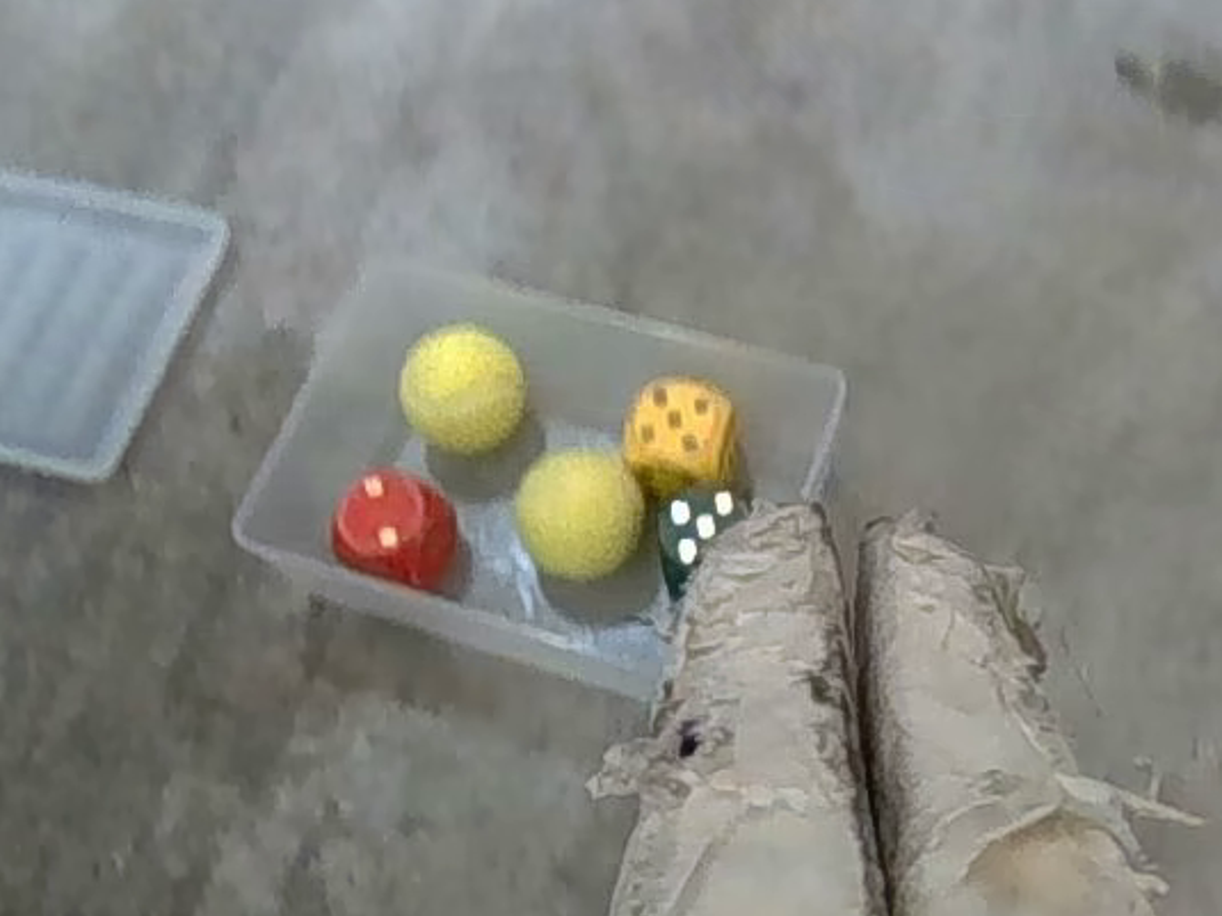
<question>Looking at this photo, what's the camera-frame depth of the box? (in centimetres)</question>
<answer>76.7</answer>
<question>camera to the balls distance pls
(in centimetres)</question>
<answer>77.0</answer>
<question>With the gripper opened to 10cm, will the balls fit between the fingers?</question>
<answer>yes</answer>
